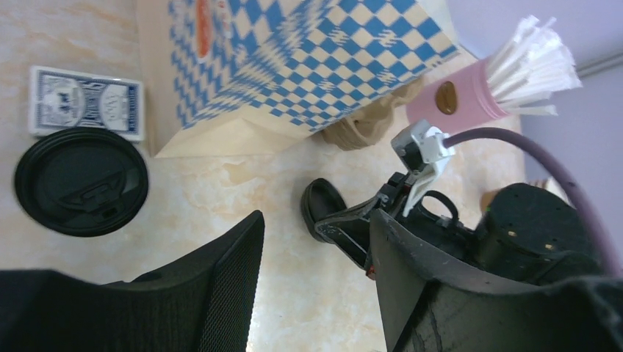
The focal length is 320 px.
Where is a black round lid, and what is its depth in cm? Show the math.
Location: (81, 171)
Edges: (81, 127), (81, 236)
Span in pixels = 236 − 127 = 109 px
True span ≈ 9.3 cm
Depth = focal length × true span ÷ span in pixels = 320 × 9.3 ÷ 109 = 27.3 cm
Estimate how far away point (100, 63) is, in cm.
32.9
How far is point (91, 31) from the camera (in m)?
0.330
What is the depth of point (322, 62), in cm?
24.2
